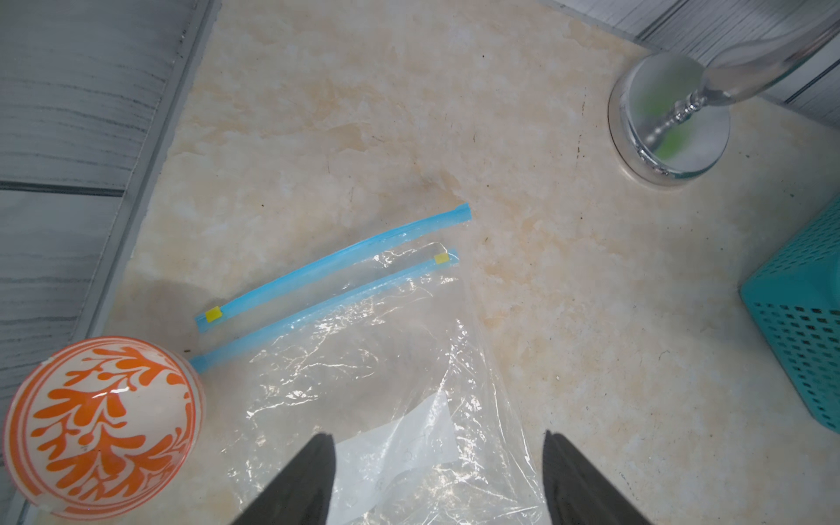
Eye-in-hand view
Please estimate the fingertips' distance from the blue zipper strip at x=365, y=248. The separation between the fingertips and the blue zipper strip at x=365, y=248 measures 20.9 cm.
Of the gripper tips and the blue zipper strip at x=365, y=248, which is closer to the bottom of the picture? The gripper tips are nearer the bottom of the picture than the blue zipper strip at x=365, y=248.
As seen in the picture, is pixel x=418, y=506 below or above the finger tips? Pixel x=418, y=506 appears below the finger tips in the picture.
